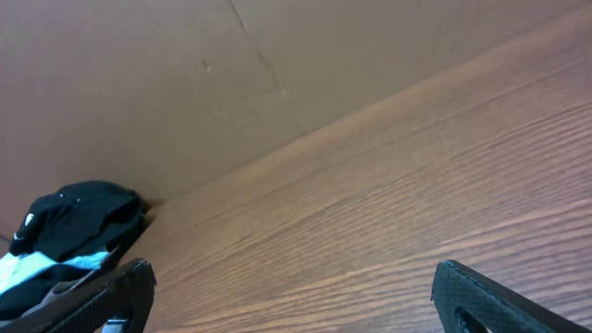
### which one is more distant the point at (x=114, y=302) or the point at (x=414, y=130)
the point at (x=414, y=130)

### What's the camera's distance to the point at (x=364, y=285)? A rough figure will do.
around 29 cm

### From the camera, how far is the point at (x=424, y=18)? A rough figure will do.
around 51 cm

### Need depth of the point at (x=493, y=275) from the camera. A rough figure will do.
around 24 cm

### Need the farther of the point at (x=404, y=25) and the point at (x=485, y=265) from the camera.
the point at (x=404, y=25)

### What's the length of the vector from the point at (x=114, y=302) to the point at (x=364, y=285)? A rough figure will do.
around 25 cm

